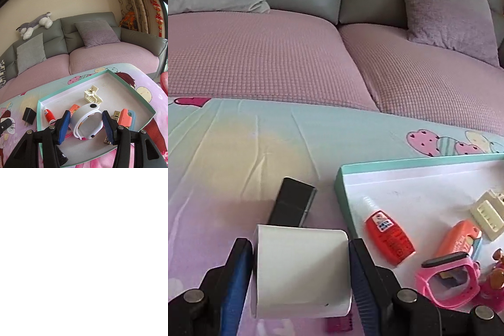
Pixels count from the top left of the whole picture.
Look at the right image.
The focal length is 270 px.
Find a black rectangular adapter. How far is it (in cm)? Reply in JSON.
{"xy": [292, 202], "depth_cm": 21.8}
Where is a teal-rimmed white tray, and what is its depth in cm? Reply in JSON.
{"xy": [425, 167], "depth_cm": 28.7}
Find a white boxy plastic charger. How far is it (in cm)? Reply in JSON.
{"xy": [301, 274], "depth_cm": 11.1}
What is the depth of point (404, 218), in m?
0.26
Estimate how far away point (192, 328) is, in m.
0.06
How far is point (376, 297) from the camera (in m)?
0.08
